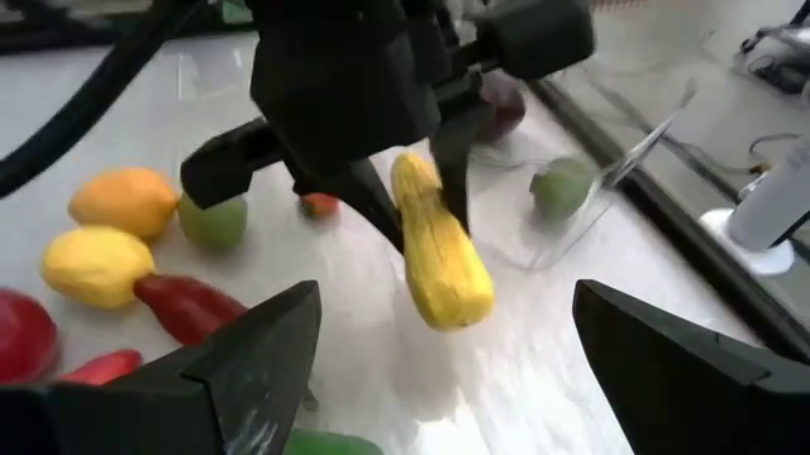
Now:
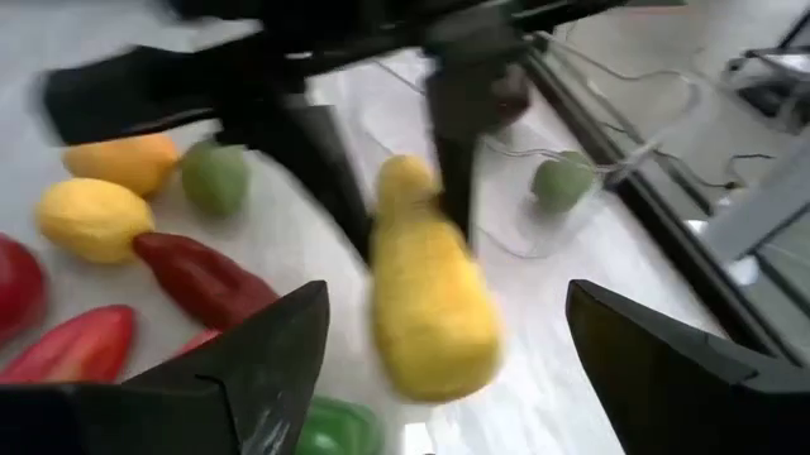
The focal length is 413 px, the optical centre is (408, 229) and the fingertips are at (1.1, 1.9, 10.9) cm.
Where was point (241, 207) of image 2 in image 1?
[242, 242]
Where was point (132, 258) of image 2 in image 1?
[135, 302]
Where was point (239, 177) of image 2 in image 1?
[239, 212]
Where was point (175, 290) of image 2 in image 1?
[176, 330]
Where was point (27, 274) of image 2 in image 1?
[34, 326]
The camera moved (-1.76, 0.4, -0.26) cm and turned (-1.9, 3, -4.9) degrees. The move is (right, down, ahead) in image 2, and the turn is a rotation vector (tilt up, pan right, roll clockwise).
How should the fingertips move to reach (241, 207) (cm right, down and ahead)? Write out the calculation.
In image 1: (242, 242)
Lens distortion: small
Without the rotation = (242, 242) rotated by (1.9, -3, 4.9) degrees = (216, 213)
Parallax in x = 216 - 241 = -25 px
Pixels from centre = 216 - 408 = -192 px
Depth = (focal length * move right - pixels from centre * move ahead) / parallax = (413 * (-1.76) - (-192) * (-0.26)) / (-25) = (-726.88 - 49.92) / (-25) = -776.8 / (-25) = 31.1 cm
Right of the camera = (x - centre x) * depth / focal length = (241 - 408) * 31.1 / 413 = -12.6 cm
Down from the camera = (y - centre y) * depth / focal length = (207 - 229) * 31.1 / 413 = -1.7 cm
From the fingertips = (right, down, depth) - fingertips = (-12.6, -1.7, 31.1) - (1.1, 1.9, 10.9) = (-13.7, -3.6, 20.2) cm
Between the fingers? no
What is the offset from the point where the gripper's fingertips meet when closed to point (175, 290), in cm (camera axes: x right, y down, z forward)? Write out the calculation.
In image 1: (176, 330)
Lens distortion: small
Without the rotation = (176, 330) rotated by (1.9, -3, 4.9) degrees = (141, 297)
Parallax in x = 141 - 175 = -34 px
Pixels from centre = 141 - 408 = -267 px
Depth = (focal length * move right - pixels from centre * move ahead) / parallax = (413 * (-1.76) - (-267) * (-0.26)) / (-34) = (-726.88 - 69.42) / (-34) = -796.3 / (-34) = 23.4 cm
Right of the camera: about -13.4 cm
Down from the camera: about 3.5 cm
From the fingertips = (right, down, depth) - fingertips = (-13.4, 3.5, 23.4) - (1.1, 1.9, 10.9) = (-14.5, 1.6, 12.5) cm
Between the fingers? no
